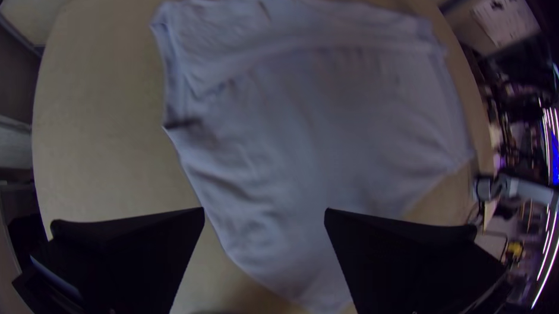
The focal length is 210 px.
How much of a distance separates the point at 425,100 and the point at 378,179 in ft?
0.716

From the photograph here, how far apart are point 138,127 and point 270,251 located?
21.3cm

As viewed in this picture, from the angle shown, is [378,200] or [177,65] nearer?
[177,65]

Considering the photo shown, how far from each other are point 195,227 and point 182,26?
26.2cm

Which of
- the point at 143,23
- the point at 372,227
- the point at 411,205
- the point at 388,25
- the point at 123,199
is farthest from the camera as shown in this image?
the point at 388,25

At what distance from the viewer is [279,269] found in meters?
0.220

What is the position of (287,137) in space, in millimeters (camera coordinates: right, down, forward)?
(9, -23, 241)

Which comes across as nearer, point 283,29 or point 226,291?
point 226,291

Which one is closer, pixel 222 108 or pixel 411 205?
pixel 222 108

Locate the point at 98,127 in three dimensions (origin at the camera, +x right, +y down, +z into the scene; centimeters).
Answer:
(-22.5, -3.9, 18.0)

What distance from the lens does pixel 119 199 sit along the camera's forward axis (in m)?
0.180

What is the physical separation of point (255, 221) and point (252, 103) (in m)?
0.134

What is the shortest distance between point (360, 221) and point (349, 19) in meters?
0.359

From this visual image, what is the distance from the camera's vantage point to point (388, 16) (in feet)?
1.131

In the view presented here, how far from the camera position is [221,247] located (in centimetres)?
20.7

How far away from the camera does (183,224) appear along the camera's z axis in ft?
0.256

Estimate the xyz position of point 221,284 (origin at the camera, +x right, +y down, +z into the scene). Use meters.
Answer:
(-0.066, 0.150, 0.201)

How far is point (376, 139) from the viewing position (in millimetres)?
276

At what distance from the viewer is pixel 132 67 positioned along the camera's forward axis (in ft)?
0.656

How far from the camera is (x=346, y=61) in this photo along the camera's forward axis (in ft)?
0.903

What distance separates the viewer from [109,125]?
18.5 centimetres

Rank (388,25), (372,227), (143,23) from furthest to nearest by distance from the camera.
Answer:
(388,25) → (143,23) → (372,227)

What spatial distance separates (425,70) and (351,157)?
32.1 centimetres
